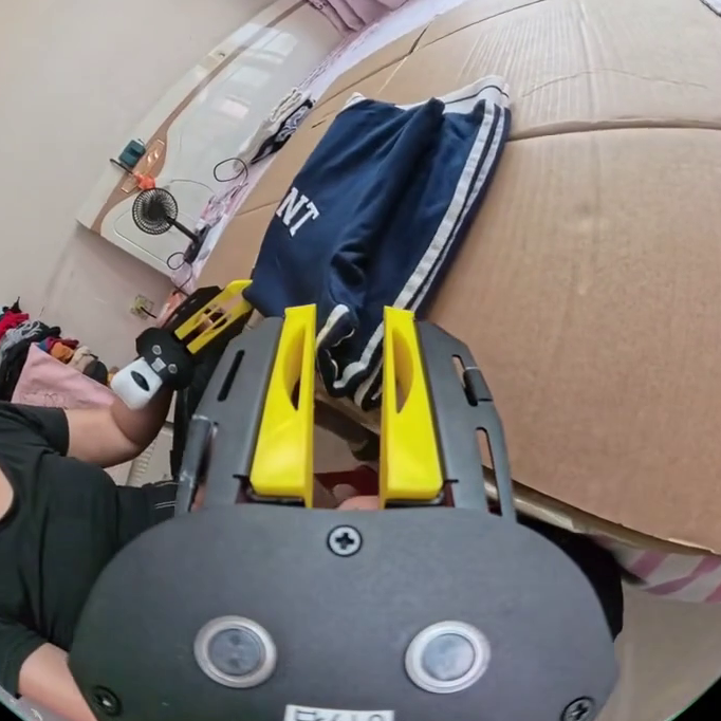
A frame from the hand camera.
> What's the depth of pixel (301, 94) in this frame (m)? Format: JSON
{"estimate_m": 2.43}
> How far do you reckon pixel (215, 109) is from pixel (388, 122) (m)? Format: JSON
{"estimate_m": 4.71}
> Tell me which of pixel (388, 122) and pixel (285, 161) sits nearer to the lens. Format: JSON
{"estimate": "pixel (388, 122)"}
> Work out how far pixel (116, 324) is from pixel (301, 94). In m, please. Format: JSON
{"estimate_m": 4.53}
